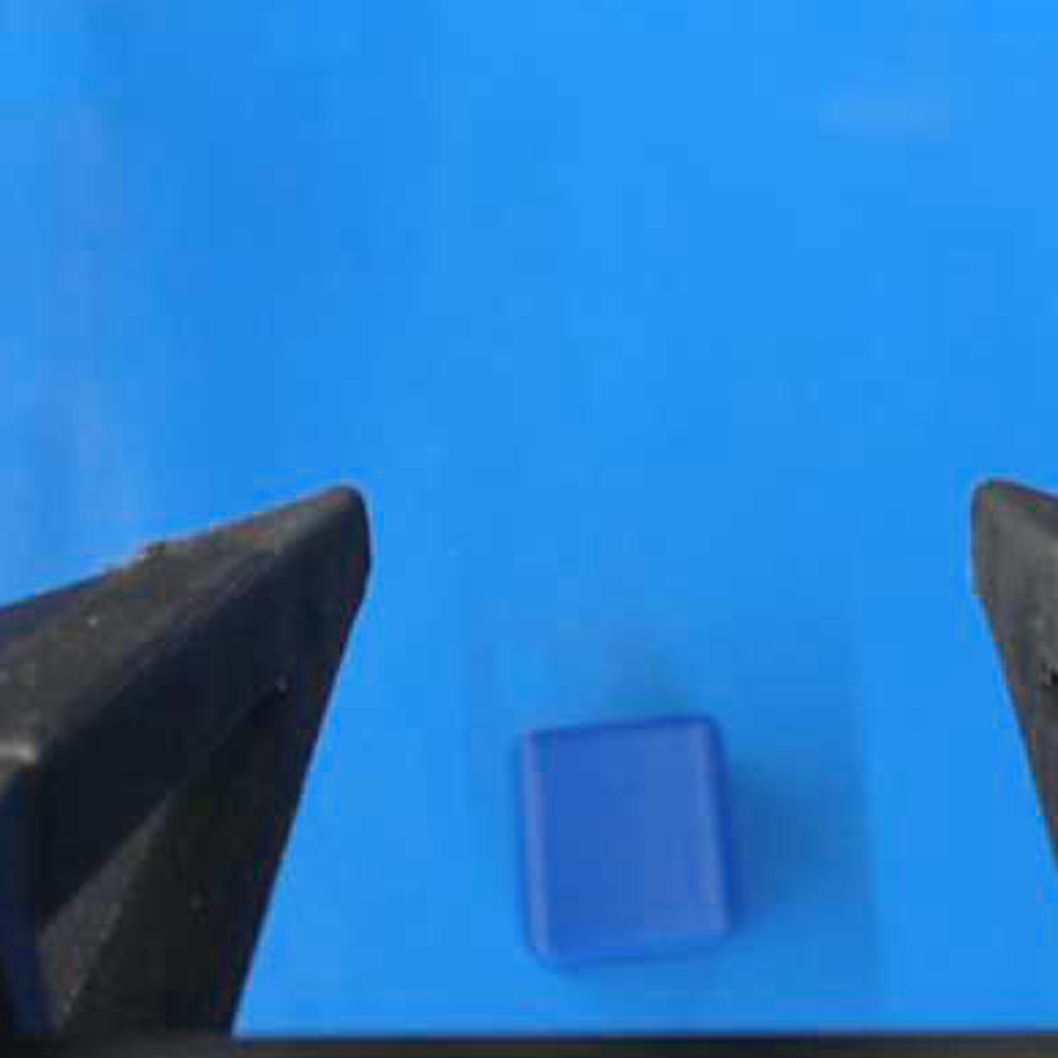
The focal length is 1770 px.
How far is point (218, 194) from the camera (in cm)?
40.0
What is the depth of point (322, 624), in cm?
14.5
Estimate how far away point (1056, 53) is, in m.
0.419
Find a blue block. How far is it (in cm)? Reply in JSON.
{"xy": [624, 798], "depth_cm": 32.2}
